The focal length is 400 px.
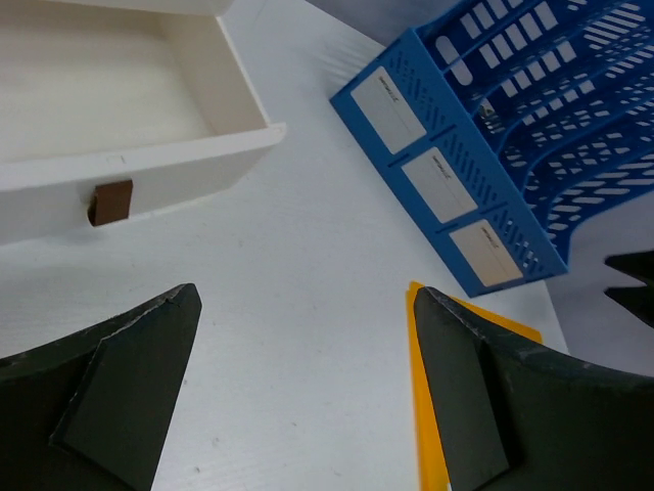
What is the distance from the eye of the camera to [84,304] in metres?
0.25

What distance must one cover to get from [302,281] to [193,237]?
106 mm

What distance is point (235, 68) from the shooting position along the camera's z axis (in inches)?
11.70

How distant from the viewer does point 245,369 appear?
0.30 meters

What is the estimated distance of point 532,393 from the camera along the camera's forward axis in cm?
6.7

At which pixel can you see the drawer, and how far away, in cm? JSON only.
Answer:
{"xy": [123, 92], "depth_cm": 31.3}

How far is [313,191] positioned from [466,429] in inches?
13.16

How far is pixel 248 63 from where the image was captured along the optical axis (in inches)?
16.36

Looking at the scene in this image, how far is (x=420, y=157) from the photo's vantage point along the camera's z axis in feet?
1.51

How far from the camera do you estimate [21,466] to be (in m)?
0.07

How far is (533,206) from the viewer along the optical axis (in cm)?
51.3

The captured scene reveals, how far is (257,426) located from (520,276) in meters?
0.36

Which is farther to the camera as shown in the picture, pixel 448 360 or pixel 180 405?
pixel 180 405

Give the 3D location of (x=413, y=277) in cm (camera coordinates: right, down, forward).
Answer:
(11.1, 3.3, 47.3)

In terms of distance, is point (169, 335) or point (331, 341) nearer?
point (169, 335)

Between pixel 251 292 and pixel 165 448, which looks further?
pixel 251 292

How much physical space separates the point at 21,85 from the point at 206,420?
0.26 meters

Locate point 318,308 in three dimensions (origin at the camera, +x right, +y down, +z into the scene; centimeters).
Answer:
(-0.1, 5.4, 36.8)
